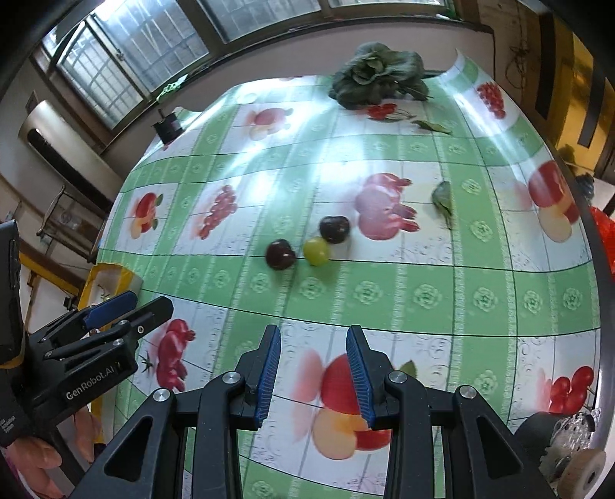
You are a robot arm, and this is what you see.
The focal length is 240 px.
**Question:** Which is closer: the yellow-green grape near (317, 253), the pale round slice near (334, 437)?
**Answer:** pale round slice

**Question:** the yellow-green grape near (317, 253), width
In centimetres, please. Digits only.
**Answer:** 2.2

